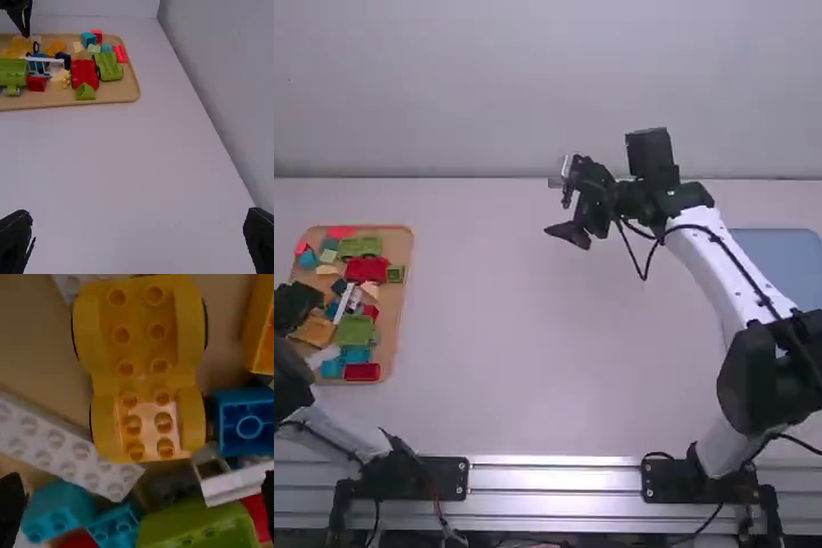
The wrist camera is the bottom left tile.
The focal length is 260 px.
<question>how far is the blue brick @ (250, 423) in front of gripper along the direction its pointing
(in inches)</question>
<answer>2</answer>
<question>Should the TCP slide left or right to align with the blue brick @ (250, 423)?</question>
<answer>right</answer>
